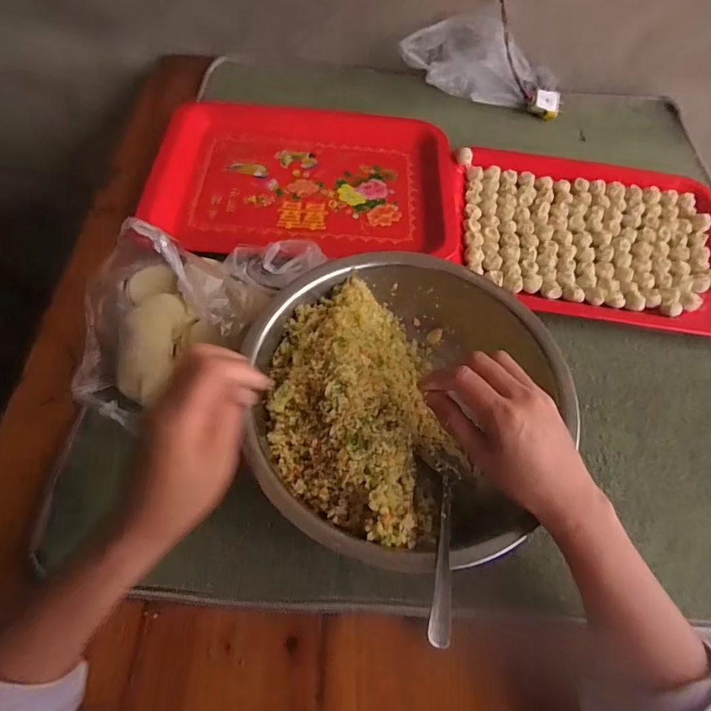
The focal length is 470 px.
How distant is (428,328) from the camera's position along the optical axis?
1.617ft

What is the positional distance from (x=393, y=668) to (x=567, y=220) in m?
0.53

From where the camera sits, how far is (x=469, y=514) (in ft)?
1.27

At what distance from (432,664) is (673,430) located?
1.060 ft

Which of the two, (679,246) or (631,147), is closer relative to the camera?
(679,246)

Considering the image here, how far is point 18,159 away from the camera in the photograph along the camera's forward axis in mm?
825

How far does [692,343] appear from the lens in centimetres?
52.1

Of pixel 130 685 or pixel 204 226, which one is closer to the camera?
pixel 130 685

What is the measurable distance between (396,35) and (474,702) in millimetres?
815

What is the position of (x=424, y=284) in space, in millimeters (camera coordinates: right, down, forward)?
(70, -73, 472)

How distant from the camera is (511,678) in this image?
1.165 feet

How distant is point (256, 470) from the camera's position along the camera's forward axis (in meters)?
0.35

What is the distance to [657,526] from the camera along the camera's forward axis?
0.41 metres

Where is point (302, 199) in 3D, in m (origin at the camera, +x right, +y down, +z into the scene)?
(-0.068, -0.200, 0.592)

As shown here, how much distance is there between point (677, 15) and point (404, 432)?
0.76 m

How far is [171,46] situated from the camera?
0.71 m

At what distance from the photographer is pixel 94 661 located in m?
0.35

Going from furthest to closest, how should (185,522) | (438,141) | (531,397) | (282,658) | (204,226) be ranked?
(438,141) → (204,226) → (282,658) → (531,397) → (185,522)

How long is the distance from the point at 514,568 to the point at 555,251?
14.26 inches

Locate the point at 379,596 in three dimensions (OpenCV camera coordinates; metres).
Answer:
(0.020, 0.195, 0.381)

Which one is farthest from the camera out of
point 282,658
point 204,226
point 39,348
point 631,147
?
point 631,147

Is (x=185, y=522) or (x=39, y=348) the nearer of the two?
(x=185, y=522)

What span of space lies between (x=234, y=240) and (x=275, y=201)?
0.08 m
